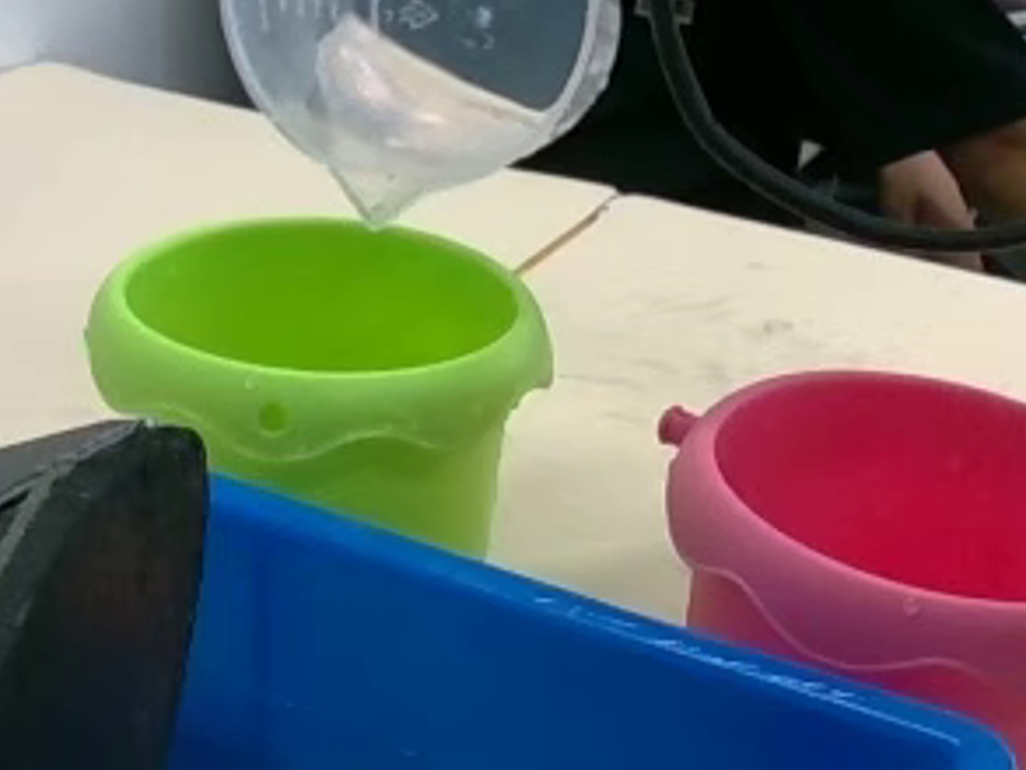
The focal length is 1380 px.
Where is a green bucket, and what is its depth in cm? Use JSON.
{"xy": [327, 348], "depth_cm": 37.8}
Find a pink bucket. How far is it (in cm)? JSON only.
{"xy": [926, 540], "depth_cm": 33.2}
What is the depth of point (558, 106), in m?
0.311
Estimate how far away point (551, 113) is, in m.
0.313
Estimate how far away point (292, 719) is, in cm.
28.4
